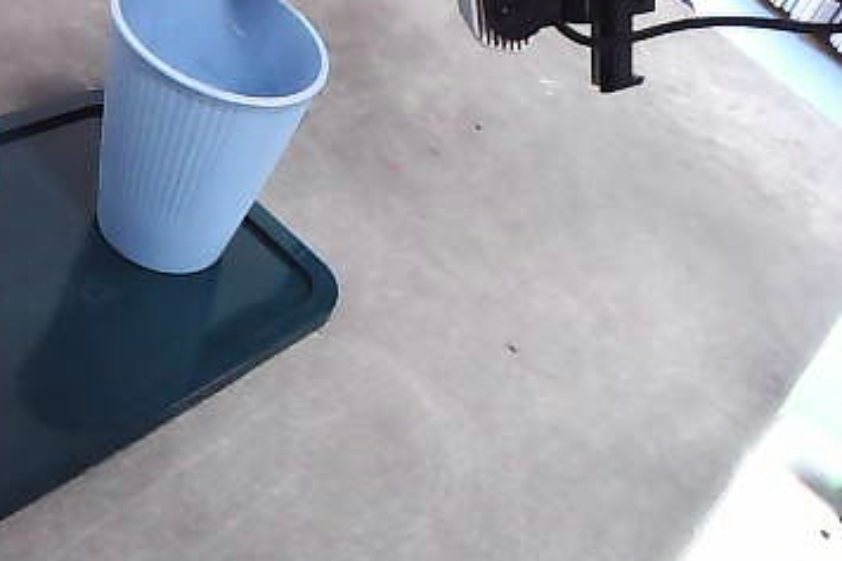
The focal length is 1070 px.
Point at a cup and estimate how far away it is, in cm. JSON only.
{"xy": [218, 65], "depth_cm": 45.9}
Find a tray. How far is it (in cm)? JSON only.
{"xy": [60, 349], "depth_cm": 41.8}
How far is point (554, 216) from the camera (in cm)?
64.6
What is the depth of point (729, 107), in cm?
85.8
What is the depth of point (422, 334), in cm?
52.5
